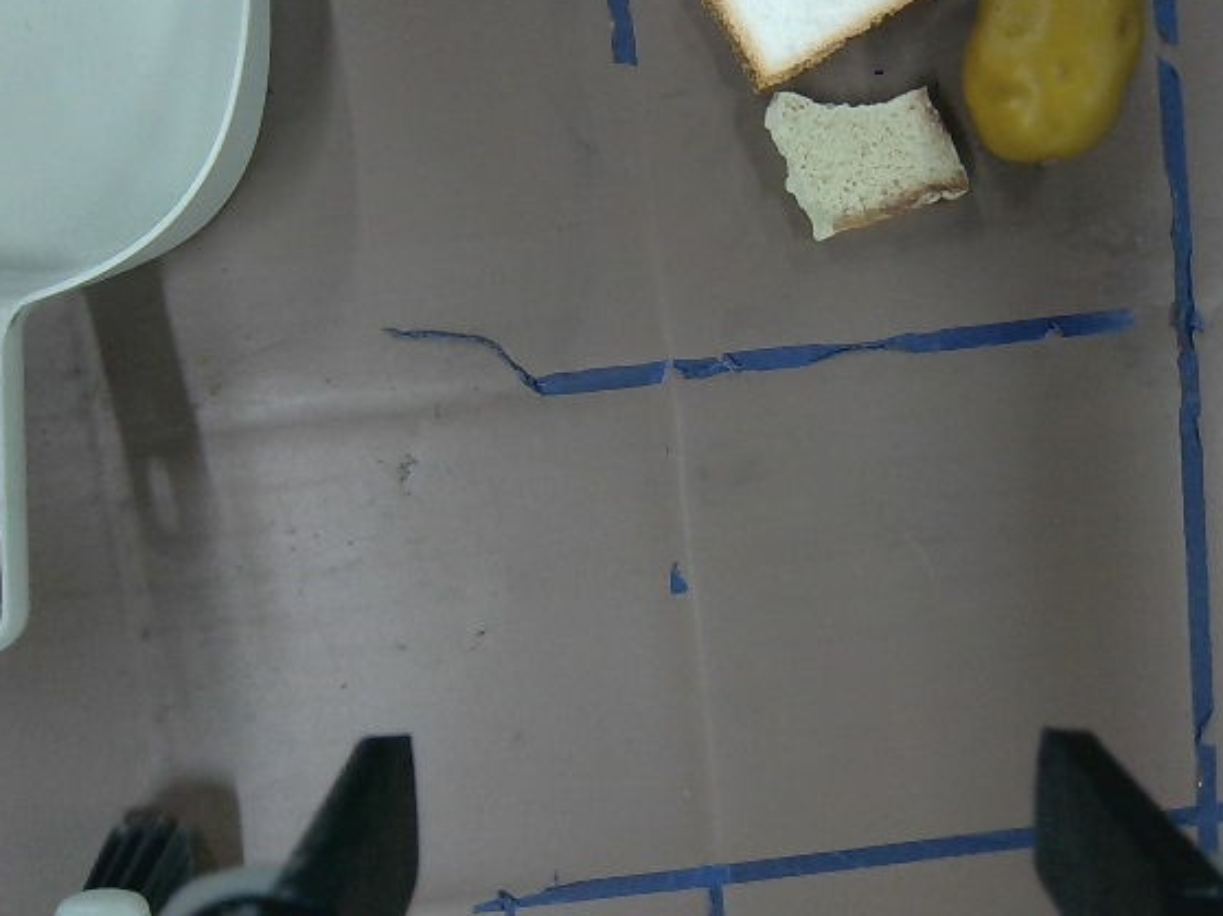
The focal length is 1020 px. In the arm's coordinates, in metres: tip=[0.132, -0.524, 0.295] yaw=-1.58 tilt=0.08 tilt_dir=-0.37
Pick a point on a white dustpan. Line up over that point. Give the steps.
White dustpan: at (104, 29)
Where the gripper would land: (657, 494)
Error right in the picture ~ -0.231 m
Error up in the picture ~ 0.207 m
Picture right, in the arm's axes = (cos(yaw), sin(yaw)) = (cos(-1.58), sin(-1.58)) = (-0.009, -1.000)
Picture up, in the arm's axes = (-sin(yaw), cos(yaw)) = (1.000, -0.009)
Move = error right * picture right + error up * picture up = -0.231 * (-0.009, -1.000) + 0.207 * (1.000, -0.009) = (0.209, 0.229) m
Target = tip + move = (0.132, -0.524) + (0.209, 0.229) = (0.341, -0.295) m
Length of the move = sqrt(0.209**2 + 0.229**2) = 0.310 m
Lined up before moving (within 0.02 m)? 0.310 >= 0.02, so no
